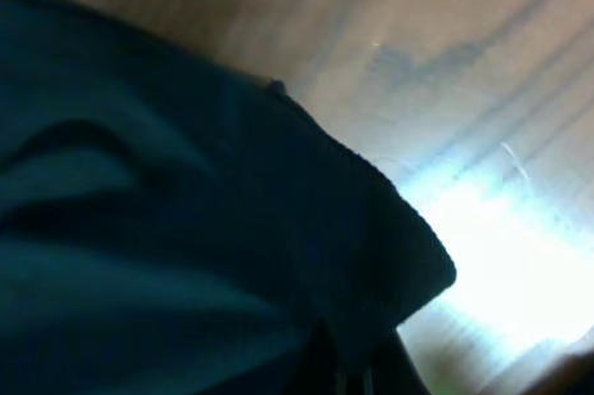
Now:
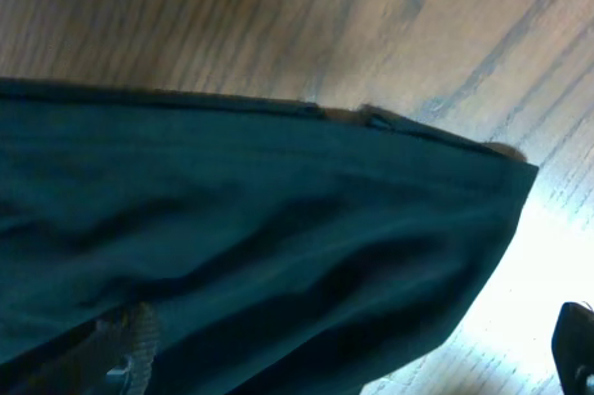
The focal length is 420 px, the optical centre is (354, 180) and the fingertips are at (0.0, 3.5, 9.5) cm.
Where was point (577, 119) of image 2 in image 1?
out of view
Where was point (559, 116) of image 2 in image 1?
[587, 81]
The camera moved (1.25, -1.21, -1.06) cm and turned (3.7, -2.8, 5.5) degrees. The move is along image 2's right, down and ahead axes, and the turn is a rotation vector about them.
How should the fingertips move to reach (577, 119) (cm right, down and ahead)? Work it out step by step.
Same point in image 1: out of view, so can't triangulate
Depth ≈ 18.4 cm
Right of the camera = (x - centre x) * depth / focal length = (577 - 354) * 18.4 / 420 = 9.8 cm
Down from the camera = (y - centre y) * depth / focal length = (119 - 180) * 18.4 / 420 = -2.7 cm
From the fingertips = (right, down, depth) - fingertips = (9.8, -2.7, 18.4) - (0.0, 3.5, 9.5) = (9.8, -6.2, 8.9) cm
Between the fingers? no
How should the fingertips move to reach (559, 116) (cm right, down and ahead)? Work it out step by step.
Same point in image 1: (587, 81)
Lens distortion: small
Without the rotation = (587, 81) rotated by (-3.7, 2.8, -5.5) degrees = (601, 84)
Parallax in x = 601 - 559 = 42 px
Pixels from centre = 601 - 354 = 247 px
Depth = (focal length * move right - pixels from centre * move ahead) / parallax = (420 * 1.25 - 247 * (-1.06)) / 42 = (525 - (-261.82)) / 42 = 786.82 / 42 = 18.7 cm
Right of the camera = (x - centre x) * depth / focal length = (559 - 354) * 18.7 / 420 = 9.1 cm
Down from the camera = (y - centre y) * depth / focal length = (116 - 180) * 18.7 / 420 = -2.8 cm
From the fingertips = (right, down, depth) - fingertips = (9.1, -2.8, 18.7) - (0.0, 3.5, 9.5) = (9.1, -6.3, 9.2) cm
Between the fingers? no
